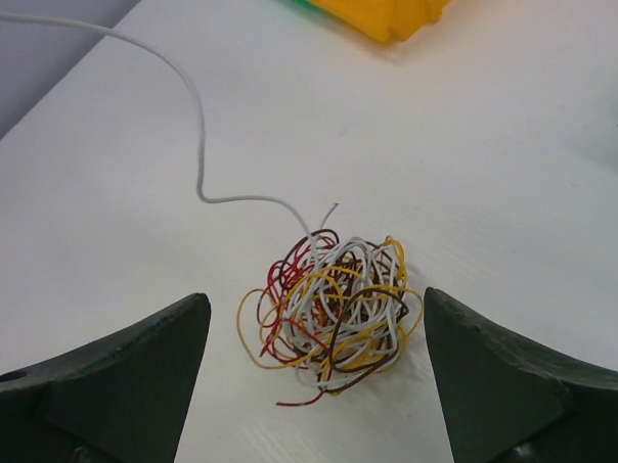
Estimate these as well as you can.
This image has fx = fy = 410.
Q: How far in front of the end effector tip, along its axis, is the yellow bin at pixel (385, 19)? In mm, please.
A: 271 mm.
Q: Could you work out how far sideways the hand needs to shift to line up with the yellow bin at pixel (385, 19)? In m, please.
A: 0.052 m right.
